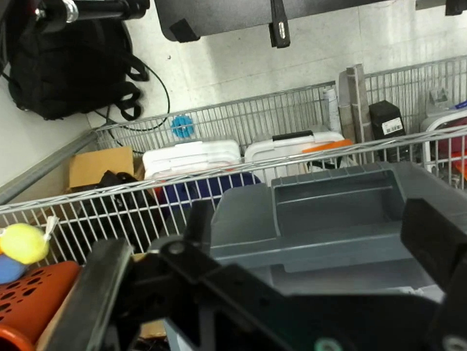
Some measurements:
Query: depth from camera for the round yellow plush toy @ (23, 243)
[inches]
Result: 25.6
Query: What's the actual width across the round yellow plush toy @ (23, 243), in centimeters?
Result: 8.7
